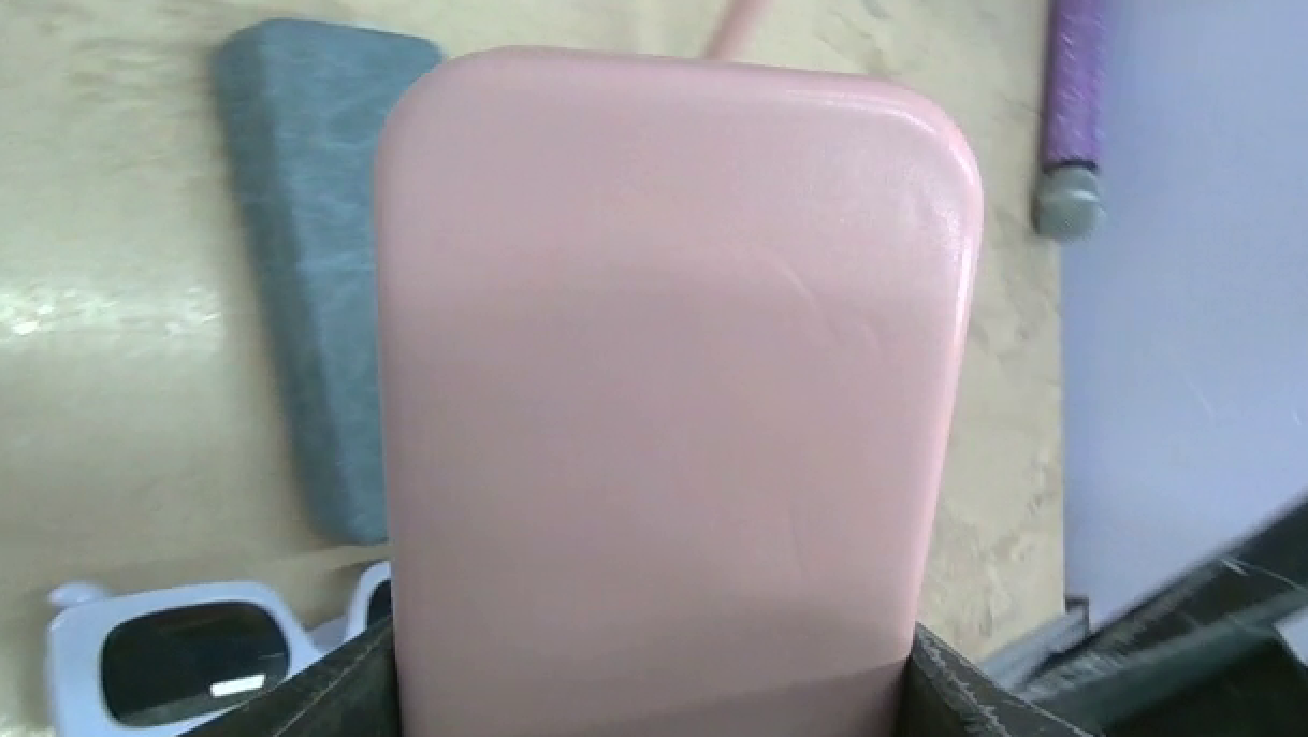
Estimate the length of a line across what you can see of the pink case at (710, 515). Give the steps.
Physical span ≈ 6.5 cm
Edge pixels: (391, 515), (933, 515)
Span in pixels = 933 − 391 = 542 px
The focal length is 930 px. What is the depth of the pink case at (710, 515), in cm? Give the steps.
Depth = focal length × physical span ÷ span in pixels = 930 × 6.5 ÷ 542 = 11.2 cm
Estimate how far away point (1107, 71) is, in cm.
76.0
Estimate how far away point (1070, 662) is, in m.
0.195
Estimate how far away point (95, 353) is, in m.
0.264
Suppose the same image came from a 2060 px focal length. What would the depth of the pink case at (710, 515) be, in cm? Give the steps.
Depth = focal length × physical span ÷ span in pixels = 2060 × 6.5 ÷ 542 = 24.7 cm
